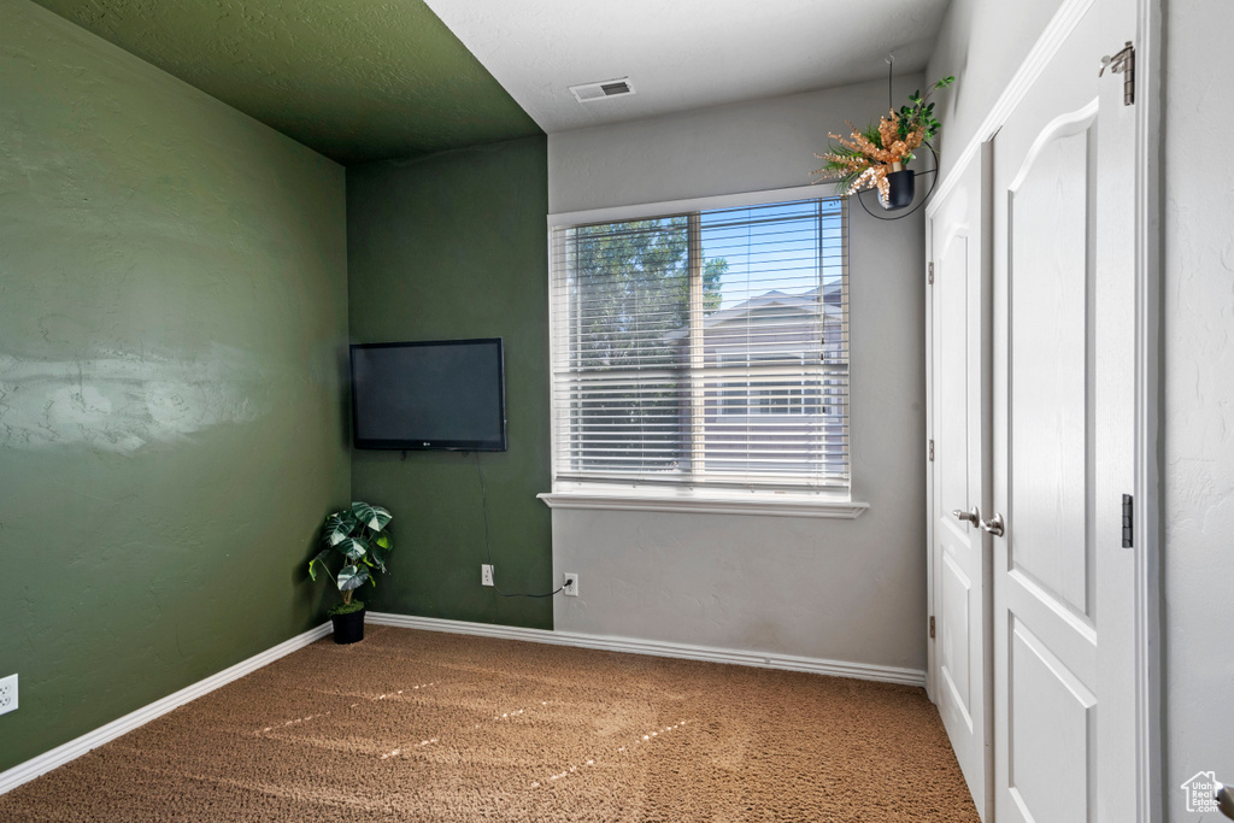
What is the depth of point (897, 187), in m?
2.393
